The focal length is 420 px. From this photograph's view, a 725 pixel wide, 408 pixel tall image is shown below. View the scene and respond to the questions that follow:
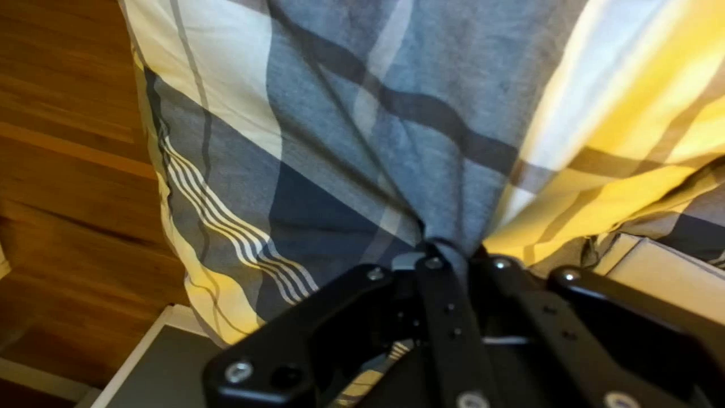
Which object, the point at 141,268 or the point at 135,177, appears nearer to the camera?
the point at 135,177

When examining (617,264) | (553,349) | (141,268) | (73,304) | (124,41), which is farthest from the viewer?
(73,304)

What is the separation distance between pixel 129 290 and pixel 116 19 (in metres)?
1.273

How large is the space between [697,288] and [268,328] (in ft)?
1.804

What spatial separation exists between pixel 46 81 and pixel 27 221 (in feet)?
2.575

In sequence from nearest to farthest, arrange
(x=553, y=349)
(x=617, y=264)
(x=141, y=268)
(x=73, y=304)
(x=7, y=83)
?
(x=553, y=349) → (x=617, y=264) → (x=7, y=83) → (x=141, y=268) → (x=73, y=304)

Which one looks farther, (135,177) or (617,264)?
(135,177)

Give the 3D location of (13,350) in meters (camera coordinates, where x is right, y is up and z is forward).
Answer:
(-2.190, -0.903, 2.591)

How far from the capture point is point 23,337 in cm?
245.5

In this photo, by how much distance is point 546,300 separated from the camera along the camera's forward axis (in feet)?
0.333

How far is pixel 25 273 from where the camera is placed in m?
2.031

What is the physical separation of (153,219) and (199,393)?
5.599 feet

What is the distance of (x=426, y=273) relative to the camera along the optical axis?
4.77 inches

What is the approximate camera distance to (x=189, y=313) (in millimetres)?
1904

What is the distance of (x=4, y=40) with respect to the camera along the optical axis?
4.108 feet

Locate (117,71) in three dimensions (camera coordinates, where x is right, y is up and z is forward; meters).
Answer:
(-0.734, 0.397, 1.233)

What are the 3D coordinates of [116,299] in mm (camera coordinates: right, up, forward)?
(-1195, -452, 1998)

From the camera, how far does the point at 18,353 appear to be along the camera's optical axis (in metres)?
2.609

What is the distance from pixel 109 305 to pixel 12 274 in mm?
511

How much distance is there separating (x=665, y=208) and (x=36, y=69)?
164.1cm

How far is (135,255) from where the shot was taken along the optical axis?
69.22 inches

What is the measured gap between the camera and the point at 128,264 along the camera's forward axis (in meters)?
1.809

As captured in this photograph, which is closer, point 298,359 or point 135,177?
point 298,359
